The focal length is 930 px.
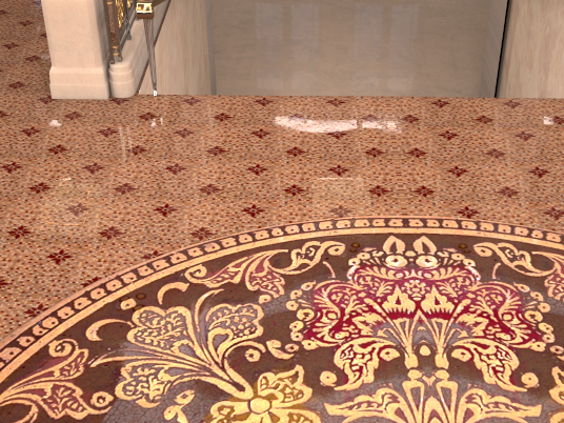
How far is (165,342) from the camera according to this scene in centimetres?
494

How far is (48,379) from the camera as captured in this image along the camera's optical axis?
4.70 m

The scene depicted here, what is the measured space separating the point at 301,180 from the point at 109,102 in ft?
6.30

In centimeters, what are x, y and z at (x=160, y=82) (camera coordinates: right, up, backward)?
(-111, 117, -867)

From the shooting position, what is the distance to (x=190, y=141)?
22.5 feet

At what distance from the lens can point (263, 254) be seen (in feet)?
18.5

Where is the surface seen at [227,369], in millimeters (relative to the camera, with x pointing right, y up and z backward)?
(-280, -816, -4742)

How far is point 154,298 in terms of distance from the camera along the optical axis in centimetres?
527

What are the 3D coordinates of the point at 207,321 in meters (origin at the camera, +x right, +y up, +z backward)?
(-0.41, -0.61, -5.08)

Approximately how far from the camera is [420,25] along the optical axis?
55.8ft

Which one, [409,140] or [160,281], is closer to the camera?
[160,281]

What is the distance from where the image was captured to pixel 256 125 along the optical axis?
707cm

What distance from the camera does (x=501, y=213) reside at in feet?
19.7

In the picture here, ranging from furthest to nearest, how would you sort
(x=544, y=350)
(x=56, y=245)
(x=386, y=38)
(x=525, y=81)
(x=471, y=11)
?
(x=471, y=11), (x=386, y=38), (x=525, y=81), (x=56, y=245), (x=544, y=350)

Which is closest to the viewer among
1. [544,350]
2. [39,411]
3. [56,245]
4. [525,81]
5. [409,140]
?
[39,411]

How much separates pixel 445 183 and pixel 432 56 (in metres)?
9.90

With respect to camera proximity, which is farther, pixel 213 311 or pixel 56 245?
pixel 56 245

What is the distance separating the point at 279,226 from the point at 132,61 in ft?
7.76

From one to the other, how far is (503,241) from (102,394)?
2.64 meters

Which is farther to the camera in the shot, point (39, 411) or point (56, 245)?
point (56, 245)

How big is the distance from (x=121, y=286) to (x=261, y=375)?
3.69 feet

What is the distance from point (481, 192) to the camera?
6.22 metres

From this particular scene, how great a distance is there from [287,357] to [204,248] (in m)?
1.13
